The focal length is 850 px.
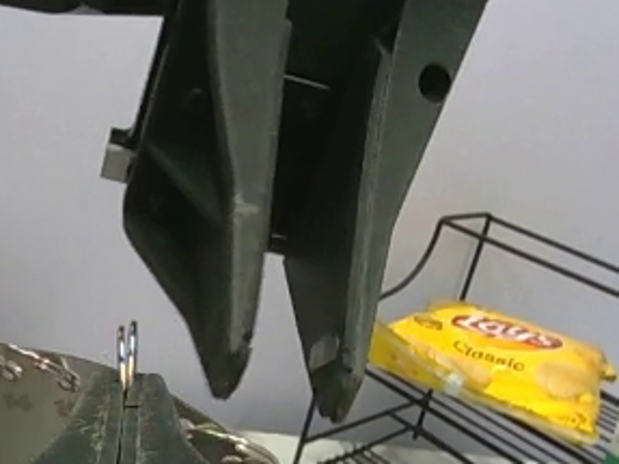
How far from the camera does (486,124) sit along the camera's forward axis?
2.665ft

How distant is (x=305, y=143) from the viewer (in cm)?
23.2

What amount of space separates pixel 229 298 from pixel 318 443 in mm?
692

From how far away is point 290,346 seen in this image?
83.9 cm

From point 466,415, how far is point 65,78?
1.722 feet

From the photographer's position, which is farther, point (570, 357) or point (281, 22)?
point (570, 357)

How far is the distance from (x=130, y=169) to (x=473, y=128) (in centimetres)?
62.1

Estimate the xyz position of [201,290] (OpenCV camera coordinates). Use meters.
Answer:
(-0.025, 0.013, 0.190)

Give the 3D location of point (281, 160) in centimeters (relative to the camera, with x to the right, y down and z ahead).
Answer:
(-0.8, -1.9, 23.5)

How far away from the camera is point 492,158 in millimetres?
825

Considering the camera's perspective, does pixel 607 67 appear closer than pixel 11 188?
No

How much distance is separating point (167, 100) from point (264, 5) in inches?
1.44

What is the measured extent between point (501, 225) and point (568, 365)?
0.681ft

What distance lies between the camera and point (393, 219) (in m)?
0.193

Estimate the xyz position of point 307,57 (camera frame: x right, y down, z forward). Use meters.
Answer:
(-0.001, -0.045, 0.223)

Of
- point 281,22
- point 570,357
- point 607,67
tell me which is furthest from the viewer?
point 607,67

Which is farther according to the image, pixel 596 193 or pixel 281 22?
pixel 596 193

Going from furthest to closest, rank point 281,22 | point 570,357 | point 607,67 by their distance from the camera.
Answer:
1. point 607,67
2. point 570,357
3. point 281,22

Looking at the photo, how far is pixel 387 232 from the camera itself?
191 mm

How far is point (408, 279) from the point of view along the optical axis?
2.654 ft

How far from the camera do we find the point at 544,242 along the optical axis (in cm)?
85.6

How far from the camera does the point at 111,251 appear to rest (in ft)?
2.514

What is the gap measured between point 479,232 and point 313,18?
0.648m
